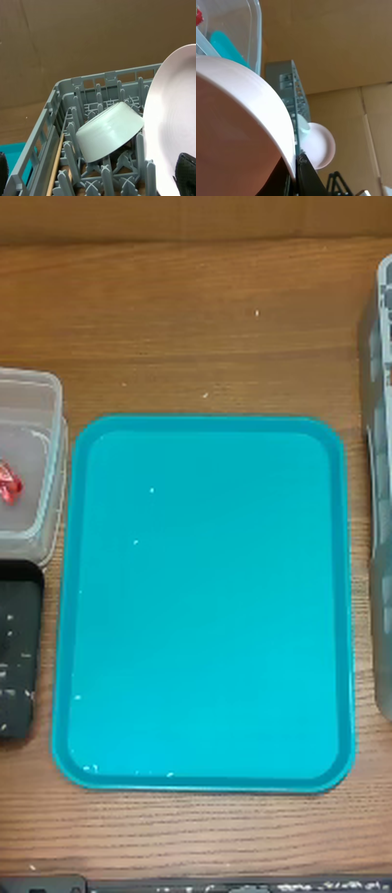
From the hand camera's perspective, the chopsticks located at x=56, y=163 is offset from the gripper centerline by 0.170 meters down.
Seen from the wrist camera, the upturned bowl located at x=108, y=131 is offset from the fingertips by 0.023 meters to the right.
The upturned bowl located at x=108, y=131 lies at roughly 0.238 meters from the camera.
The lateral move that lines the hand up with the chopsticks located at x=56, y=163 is 0.064 meters to the left.
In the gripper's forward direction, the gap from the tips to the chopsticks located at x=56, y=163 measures 0.169 meters.
